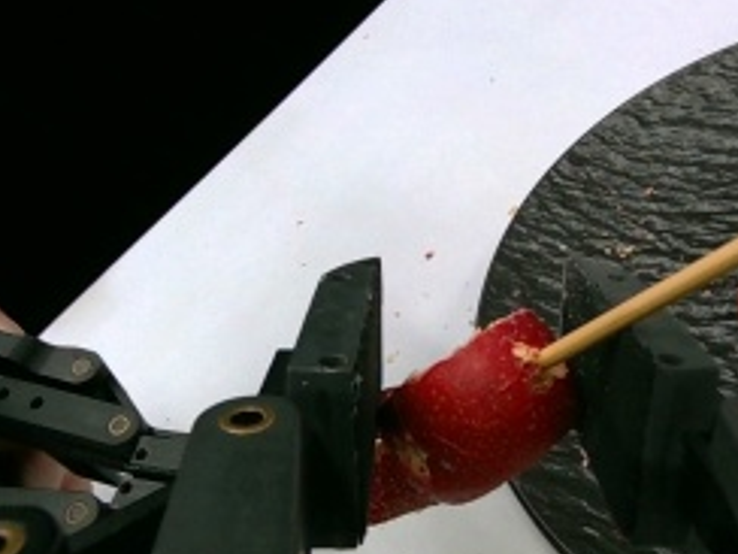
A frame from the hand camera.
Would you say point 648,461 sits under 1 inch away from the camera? no
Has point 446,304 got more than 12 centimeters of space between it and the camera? yes
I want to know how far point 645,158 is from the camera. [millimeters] It's about 232 millimeters away.
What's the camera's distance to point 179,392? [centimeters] Maybe 35.1 centimeters.
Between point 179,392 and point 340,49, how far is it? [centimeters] Just about 29.4 centimeters.
